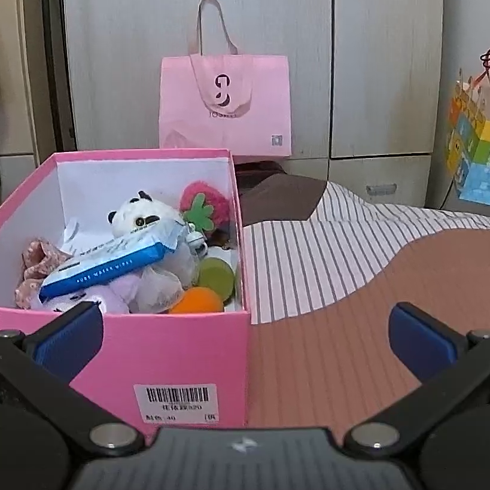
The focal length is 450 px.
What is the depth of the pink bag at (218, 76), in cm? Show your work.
Real span ≈ 30.8 cm
Edges: (161, 74), (289, 79)
Apparent span = √((289 - 161)² + (79 - 74)²) = 128 px
Depth = focal length · real span / apparent span = 450 · 30.8 / 128 = 108.3 cm
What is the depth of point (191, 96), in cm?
103.8
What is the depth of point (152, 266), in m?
0.347
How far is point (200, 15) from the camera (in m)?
1.056
